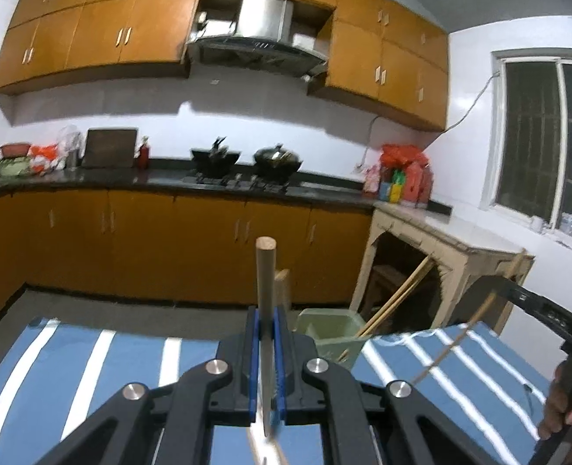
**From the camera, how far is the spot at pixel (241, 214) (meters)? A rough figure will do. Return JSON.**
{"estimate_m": 1.4}

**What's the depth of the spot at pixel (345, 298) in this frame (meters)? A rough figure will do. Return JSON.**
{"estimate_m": 1.8}

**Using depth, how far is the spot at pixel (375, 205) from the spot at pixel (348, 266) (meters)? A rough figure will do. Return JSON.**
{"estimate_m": 0.4}

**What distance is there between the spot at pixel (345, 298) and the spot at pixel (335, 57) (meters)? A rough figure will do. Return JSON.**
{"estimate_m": 1.6}

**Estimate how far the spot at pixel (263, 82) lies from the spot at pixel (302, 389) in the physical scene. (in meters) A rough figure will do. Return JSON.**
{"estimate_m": 2.0}

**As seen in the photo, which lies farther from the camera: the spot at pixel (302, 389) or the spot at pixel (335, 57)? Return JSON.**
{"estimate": "spot at pixel (335, 57)"}

